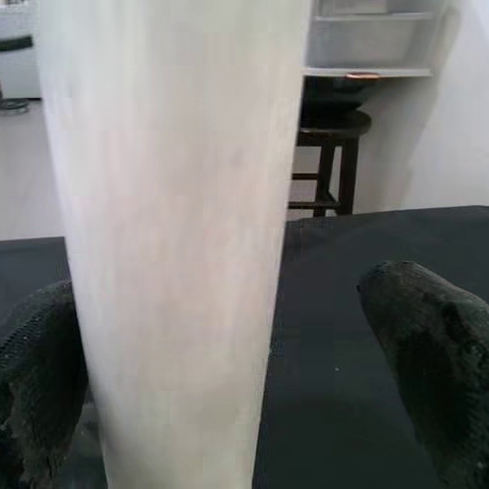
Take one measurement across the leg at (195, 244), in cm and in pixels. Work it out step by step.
Physical size ≈ 3.3 cm
Edge pixels: (66, 244), (282, 244)
Size in the image = 282 - 66 = 216 px
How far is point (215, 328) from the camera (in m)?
0.061
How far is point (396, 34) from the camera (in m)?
0.824
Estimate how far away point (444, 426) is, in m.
0.065
